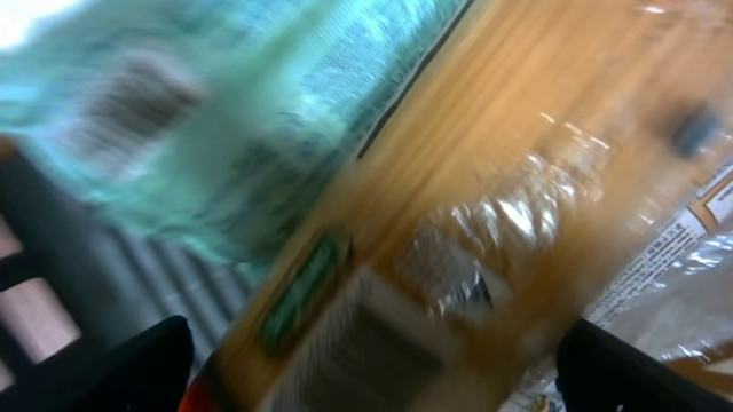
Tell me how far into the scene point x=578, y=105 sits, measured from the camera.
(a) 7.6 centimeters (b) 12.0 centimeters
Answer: a
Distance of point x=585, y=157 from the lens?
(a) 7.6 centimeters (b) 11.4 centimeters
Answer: a
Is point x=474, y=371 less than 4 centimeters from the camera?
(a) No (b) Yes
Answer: a
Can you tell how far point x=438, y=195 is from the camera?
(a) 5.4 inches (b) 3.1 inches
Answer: b
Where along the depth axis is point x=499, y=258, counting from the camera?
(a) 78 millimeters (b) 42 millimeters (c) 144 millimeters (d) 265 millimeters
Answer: a
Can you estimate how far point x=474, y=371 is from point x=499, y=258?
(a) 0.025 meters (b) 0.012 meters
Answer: a
